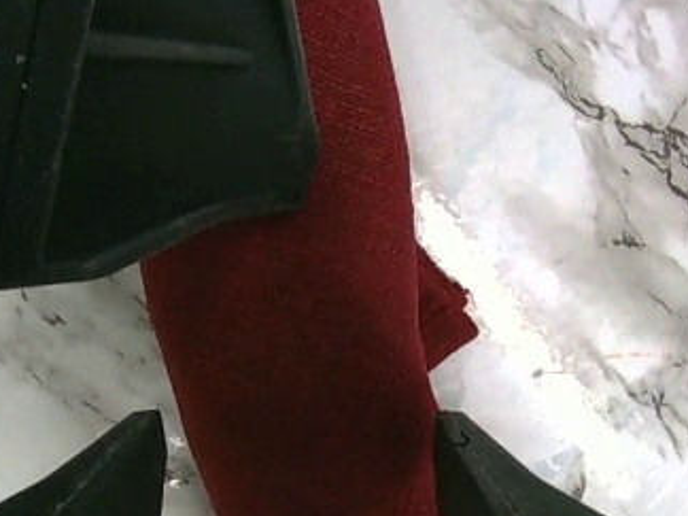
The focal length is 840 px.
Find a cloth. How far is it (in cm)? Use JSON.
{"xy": [304, 323], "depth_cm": 16.0}
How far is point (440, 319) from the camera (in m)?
0.19
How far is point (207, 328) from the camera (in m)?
0.16
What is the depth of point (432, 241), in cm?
18.8
